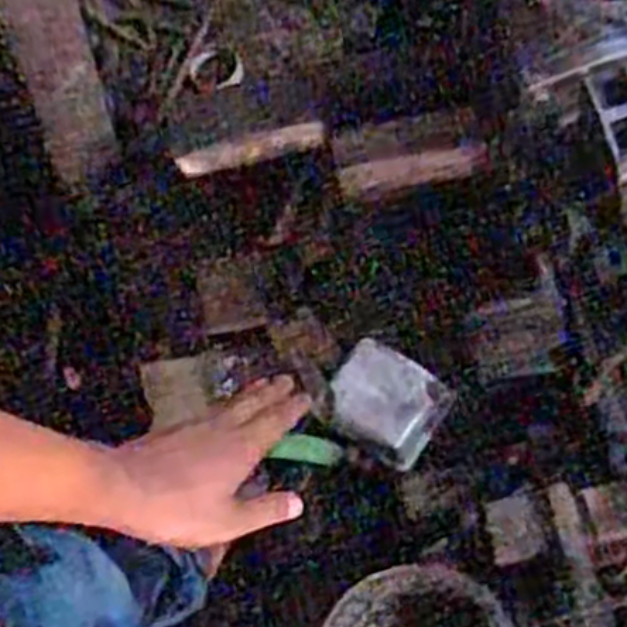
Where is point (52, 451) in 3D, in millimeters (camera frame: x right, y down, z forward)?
(-126, 68, 524)

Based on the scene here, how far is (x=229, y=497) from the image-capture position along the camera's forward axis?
620mm

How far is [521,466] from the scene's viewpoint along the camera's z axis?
0.73m

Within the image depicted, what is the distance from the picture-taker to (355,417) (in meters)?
0.76

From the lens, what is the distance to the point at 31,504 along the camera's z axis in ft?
1.71

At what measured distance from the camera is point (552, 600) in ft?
2.15

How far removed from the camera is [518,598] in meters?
0.67

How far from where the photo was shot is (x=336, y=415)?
75.9 cm

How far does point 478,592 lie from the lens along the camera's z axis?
676mm

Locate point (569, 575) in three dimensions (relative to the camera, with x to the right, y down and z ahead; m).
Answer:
(0.163, 0.167, 0.657)

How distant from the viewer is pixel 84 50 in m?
1.72

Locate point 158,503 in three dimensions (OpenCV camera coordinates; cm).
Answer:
(-8.5, 10.5, 58.6)
